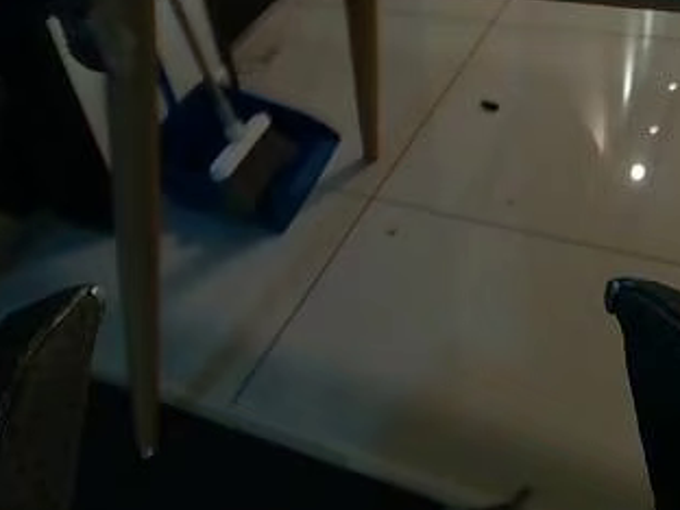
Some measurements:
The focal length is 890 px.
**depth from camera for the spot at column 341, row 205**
137.7 cm.

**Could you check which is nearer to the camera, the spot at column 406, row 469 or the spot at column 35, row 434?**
The spot at column 35, row 434.

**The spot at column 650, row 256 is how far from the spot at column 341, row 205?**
45.1 cm.

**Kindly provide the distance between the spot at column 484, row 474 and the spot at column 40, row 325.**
98.7 cm.

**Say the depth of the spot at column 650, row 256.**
122.7 cm.

